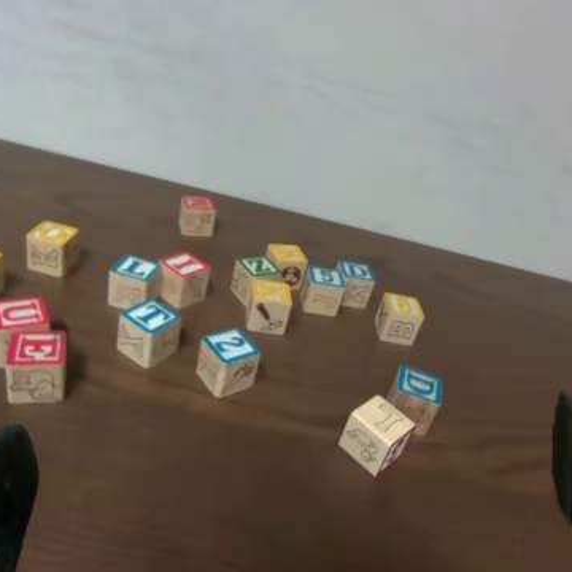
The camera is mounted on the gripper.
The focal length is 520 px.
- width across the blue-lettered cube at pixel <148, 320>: 3.8 cm
